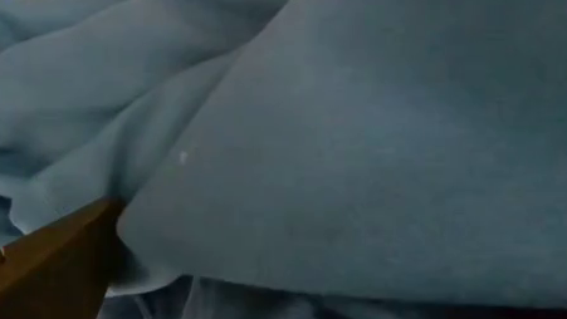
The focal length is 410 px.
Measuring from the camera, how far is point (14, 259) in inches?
2.58

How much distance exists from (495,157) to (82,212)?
3.28 inches

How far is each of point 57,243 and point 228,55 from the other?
60 mm

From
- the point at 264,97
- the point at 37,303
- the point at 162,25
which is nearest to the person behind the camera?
the point at 37,303

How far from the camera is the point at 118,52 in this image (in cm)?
11.0

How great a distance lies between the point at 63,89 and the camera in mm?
110

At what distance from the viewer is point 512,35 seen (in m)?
0.077

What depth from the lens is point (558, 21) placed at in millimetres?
75

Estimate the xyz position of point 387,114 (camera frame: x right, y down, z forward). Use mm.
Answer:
(19, -8, 79)

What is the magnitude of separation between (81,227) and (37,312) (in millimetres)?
19

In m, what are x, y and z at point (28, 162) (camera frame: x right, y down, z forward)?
(-0.075, 0.001, 0.113)

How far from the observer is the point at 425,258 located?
0.243ft

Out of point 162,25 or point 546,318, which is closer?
point 546,318

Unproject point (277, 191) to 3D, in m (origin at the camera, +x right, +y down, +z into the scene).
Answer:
(-0.001, 0.006, 0.083)

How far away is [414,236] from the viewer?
0.246 feet

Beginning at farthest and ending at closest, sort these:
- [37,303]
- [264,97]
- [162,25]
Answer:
[162,25] > [264,97] > [37,303]

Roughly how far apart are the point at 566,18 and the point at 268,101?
0.178ft

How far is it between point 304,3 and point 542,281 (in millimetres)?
66

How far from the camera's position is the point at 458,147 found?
0.075 metres

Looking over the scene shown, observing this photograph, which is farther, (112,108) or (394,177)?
(112,108)

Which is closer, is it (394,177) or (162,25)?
(394,177)

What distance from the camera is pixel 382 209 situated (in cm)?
7.7

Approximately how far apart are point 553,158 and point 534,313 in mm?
28
